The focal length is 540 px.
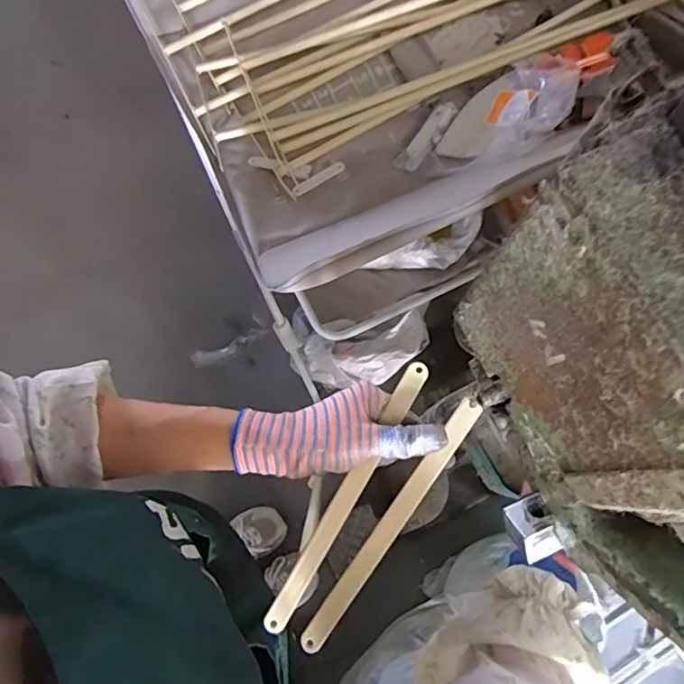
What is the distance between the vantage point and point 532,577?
0.421 m

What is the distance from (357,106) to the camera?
805 mm

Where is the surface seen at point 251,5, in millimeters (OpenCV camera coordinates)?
(-142, -525, 847)

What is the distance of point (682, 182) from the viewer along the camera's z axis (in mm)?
131

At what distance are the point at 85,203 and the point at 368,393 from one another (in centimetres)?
185.3

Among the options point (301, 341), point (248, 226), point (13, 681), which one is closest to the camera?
point (13, 681)

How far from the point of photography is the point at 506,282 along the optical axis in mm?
184

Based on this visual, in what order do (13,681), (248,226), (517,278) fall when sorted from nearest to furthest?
(517,278) → (13,681) → (248,226)

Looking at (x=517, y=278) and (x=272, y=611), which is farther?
(x=272, y=611)

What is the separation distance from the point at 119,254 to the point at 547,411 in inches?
73.87

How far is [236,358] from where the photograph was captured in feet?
5.018

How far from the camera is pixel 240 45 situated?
86.7cm

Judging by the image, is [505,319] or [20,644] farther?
[20,644]

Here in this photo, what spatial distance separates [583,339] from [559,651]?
12.82 inches

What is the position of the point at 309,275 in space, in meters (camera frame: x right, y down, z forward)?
(-0.037, -0.077, 0.628)

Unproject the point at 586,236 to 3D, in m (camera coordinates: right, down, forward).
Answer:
(0.060, -0.026, 0.134)

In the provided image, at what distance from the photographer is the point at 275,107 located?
2.787ft

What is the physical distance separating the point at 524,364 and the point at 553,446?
0.112 feet

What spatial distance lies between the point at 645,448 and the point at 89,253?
2.028 metres

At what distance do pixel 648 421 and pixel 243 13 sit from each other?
91.3cm

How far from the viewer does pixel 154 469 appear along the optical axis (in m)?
0.416

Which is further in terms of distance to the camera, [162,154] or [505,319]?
[162,154]

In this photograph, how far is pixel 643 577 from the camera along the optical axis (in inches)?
7.86
